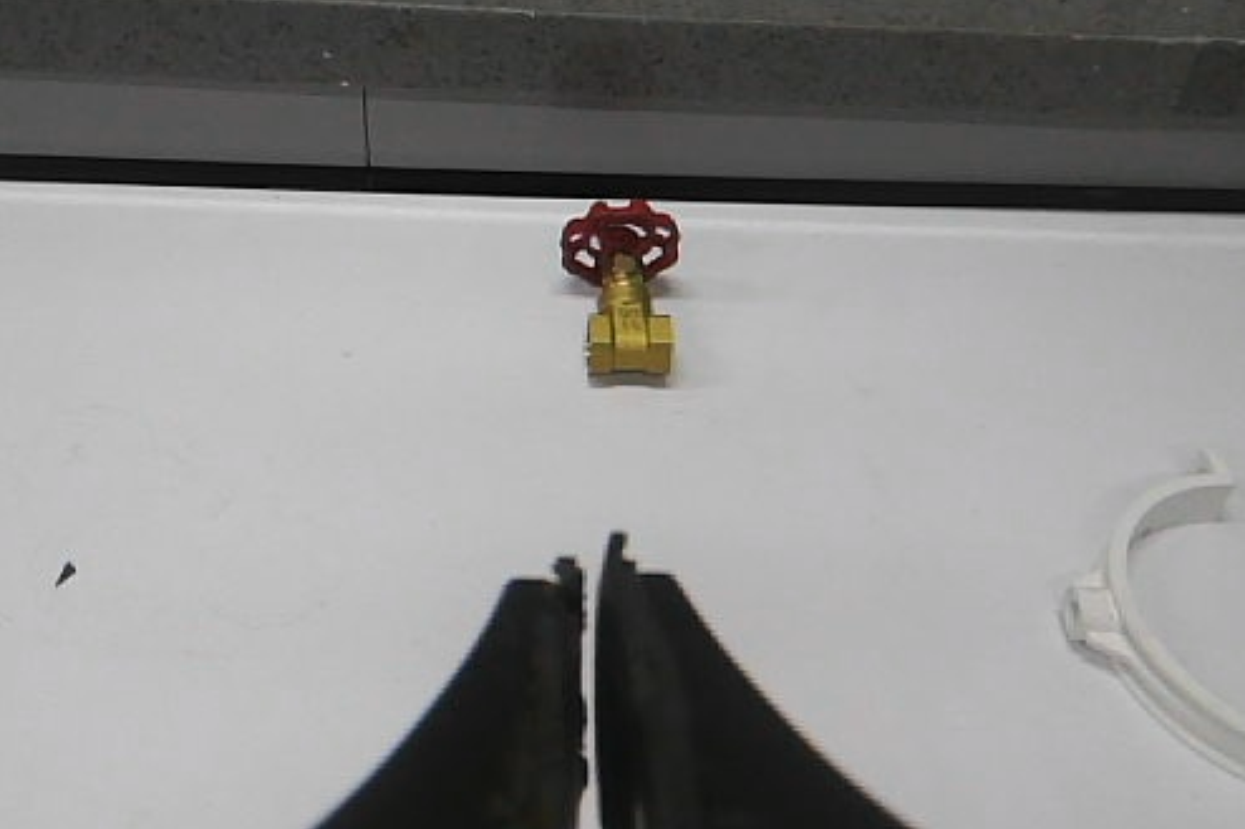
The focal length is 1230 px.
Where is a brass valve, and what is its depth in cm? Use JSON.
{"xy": [618, 245], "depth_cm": 52.9}
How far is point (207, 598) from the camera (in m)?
0.412
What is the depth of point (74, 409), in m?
0.475
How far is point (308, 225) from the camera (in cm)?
57.4
